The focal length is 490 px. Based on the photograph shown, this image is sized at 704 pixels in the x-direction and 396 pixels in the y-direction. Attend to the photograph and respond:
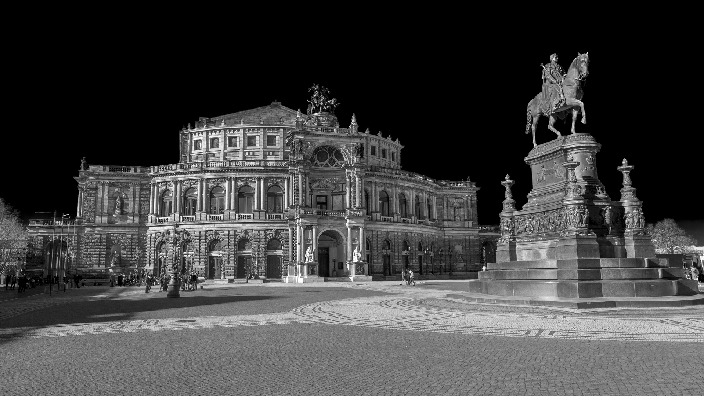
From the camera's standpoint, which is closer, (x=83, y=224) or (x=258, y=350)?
(x=258, y=350)

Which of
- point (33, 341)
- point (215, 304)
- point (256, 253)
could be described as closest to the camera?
point (33, 341)

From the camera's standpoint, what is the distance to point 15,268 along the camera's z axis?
242 ft

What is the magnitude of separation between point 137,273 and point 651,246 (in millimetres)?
52076

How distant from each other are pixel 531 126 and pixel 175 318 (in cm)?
1745

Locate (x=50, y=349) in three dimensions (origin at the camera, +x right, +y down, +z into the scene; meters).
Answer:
(-6.48, 3.27, 10.52)

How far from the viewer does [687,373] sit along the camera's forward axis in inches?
294

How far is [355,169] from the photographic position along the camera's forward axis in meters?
61.4

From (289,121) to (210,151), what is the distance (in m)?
12.2

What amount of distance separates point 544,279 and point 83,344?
15149 mm

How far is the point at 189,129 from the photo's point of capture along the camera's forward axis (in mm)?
70750

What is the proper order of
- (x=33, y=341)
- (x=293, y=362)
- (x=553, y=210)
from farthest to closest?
(x=553, y=210), (x=33, y=341), (x=293, y=362)

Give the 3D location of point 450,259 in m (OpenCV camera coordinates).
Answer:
(15.25, 9.44, 75.50)

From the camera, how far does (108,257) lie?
6325cm

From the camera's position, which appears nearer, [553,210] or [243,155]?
[553,210]

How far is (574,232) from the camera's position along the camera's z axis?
1780cm

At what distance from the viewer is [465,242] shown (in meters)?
76.7

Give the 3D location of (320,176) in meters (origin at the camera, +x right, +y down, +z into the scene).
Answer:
(-4.12, -2.72, 63.00)

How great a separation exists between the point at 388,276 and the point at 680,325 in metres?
50.8

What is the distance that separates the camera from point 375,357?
932cm

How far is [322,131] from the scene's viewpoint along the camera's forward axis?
62.4 m

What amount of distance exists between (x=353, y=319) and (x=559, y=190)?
10.2 m

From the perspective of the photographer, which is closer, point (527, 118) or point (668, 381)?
point (668, 381)
